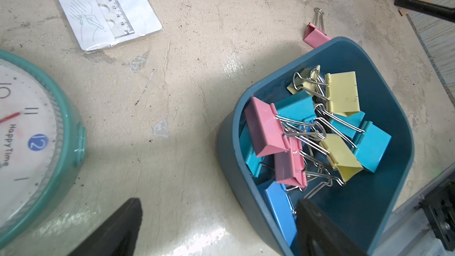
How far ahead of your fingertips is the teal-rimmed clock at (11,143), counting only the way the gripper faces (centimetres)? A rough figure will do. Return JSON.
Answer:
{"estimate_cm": 2}
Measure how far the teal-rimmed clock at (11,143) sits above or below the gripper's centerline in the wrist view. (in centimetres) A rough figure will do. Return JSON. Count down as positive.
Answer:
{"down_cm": -2}
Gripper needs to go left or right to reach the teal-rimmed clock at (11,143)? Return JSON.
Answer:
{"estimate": "left"}
